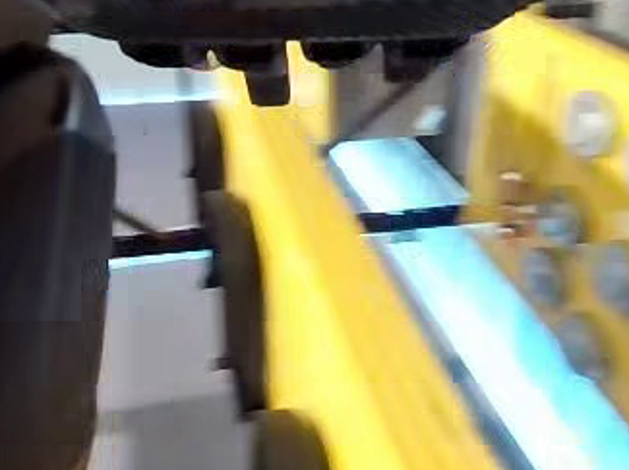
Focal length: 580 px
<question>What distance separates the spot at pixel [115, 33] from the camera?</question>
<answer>2.7 inches.</answer>
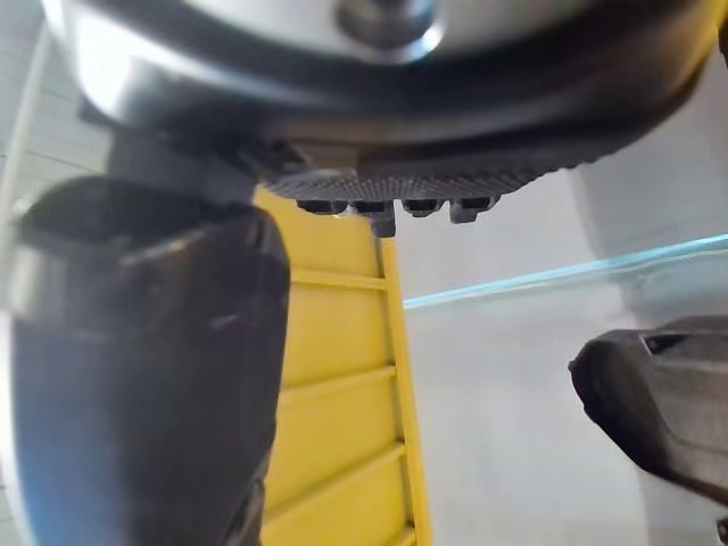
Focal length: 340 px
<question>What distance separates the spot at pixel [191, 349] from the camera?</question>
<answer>1.9 inches.</answer>
